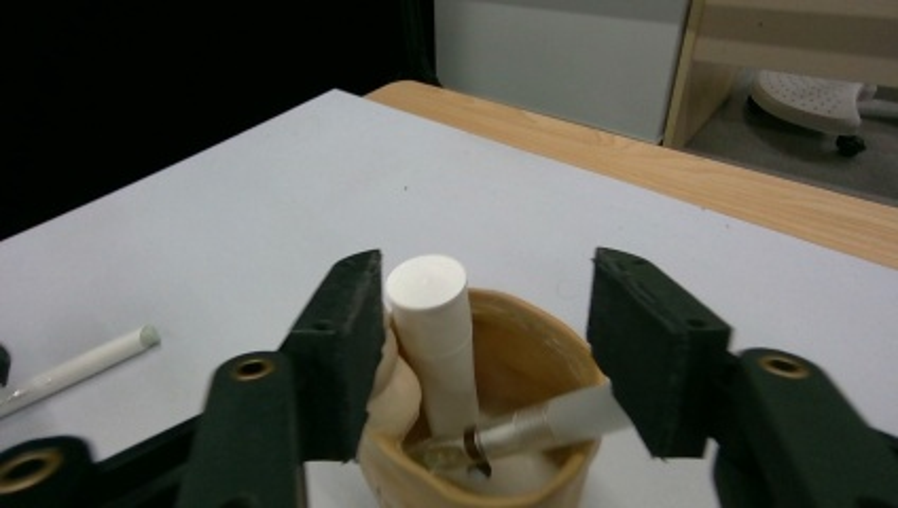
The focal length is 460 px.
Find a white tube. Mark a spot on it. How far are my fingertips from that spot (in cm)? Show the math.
Where the fingertips would meet: pixel (484, 280), depth ≈ 11.2 cm
White tube: pixel (428, 280), depth ≈ 13.6 cm
Ahead = object depth − fingertip depth = 13.6 − 11.2 = 2.4 cm
Right of the fingertips ≈ -1.5 cm
Down from the fingertips ≈ 0.1 cm
Distance = √(ahead² + right² + down²) = √(2.4² + (-1.5)² + 0.1²) = 2.8 cm
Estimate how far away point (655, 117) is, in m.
1.358
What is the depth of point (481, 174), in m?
0.360
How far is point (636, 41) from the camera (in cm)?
127.2
